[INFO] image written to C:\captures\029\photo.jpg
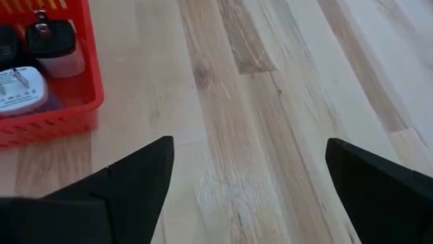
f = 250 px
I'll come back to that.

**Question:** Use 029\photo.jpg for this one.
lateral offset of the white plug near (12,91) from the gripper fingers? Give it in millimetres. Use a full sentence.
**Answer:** Centering the tool tip on the white plug near (12,91) calls for a sideways translation of 145 millimeters to the left.

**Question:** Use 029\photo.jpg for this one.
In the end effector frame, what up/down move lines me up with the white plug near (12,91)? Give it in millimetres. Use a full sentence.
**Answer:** Measured in the wrist cam image, the white plug near (12,91)'s vertical distance from the end effector's aim line is 9 millimeters up.

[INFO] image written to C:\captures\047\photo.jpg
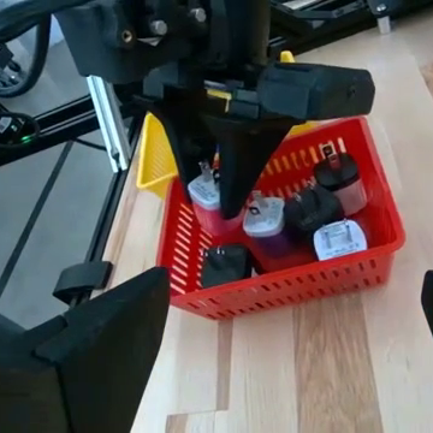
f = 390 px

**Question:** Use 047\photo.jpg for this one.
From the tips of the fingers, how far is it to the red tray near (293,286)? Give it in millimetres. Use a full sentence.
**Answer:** Measured from the fingertips, the red tray near (293,286) is 126 millimeters away.

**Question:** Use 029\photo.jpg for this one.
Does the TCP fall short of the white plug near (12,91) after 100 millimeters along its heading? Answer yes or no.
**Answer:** no

